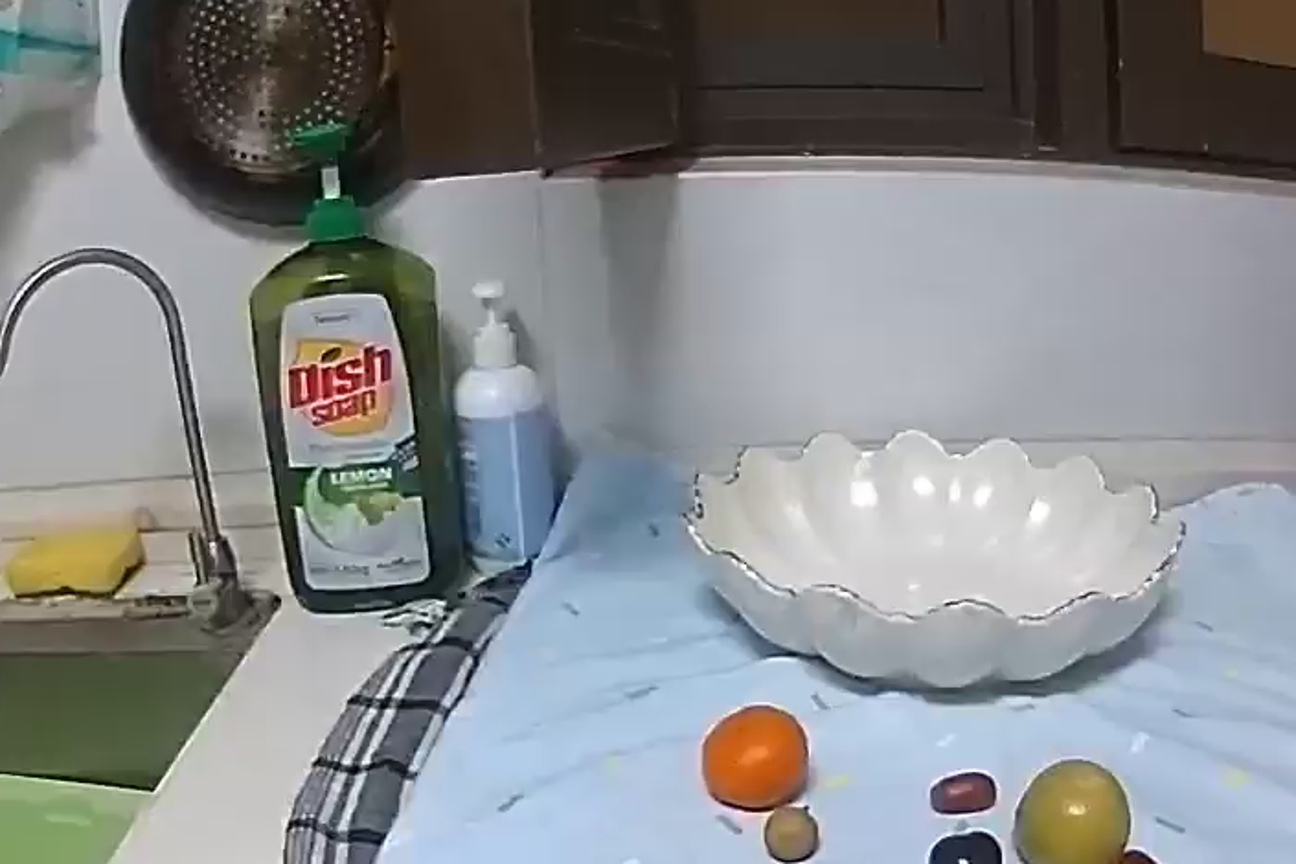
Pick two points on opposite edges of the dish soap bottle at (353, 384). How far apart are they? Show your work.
Real size ≈ 29.5 cm
Edges: (321, 125), (381, 607)
Size in the image = √((381 − 321)² + (607 − 125)²) = 486 px
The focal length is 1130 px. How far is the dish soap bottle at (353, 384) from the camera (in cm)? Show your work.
Distance = focal length × real size / size in the image = 1130 × 29.5 / 486 = 68.6 cm
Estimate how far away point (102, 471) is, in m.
0.80
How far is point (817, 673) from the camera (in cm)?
56.9
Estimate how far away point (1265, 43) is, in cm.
65.8
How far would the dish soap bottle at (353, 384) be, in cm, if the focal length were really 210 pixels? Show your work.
Distance = focal length × real size / size in the image = 210 × 29.5 / 486 = 12.7 cm
